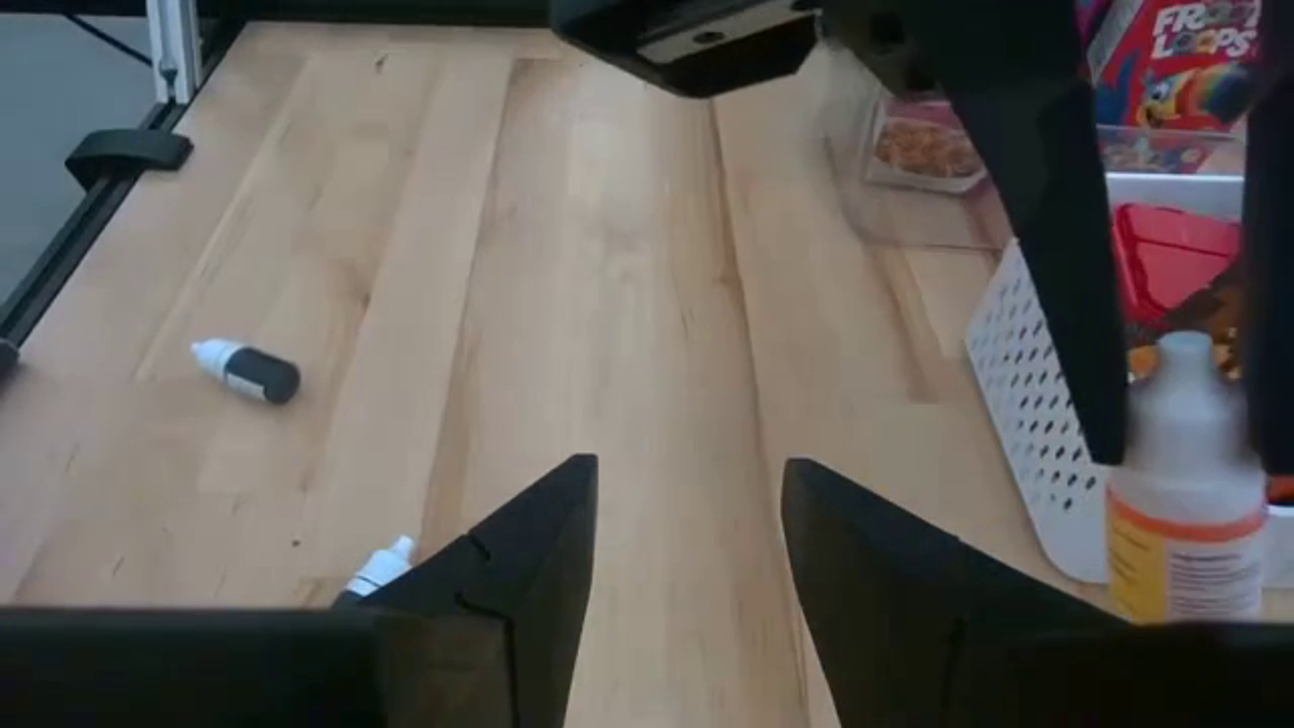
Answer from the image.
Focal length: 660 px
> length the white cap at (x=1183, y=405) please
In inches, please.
About 0.8 inches.
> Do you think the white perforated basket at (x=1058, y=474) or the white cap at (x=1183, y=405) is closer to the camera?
The white cap.
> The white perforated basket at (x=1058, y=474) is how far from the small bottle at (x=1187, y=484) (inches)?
About 6.7 inches.
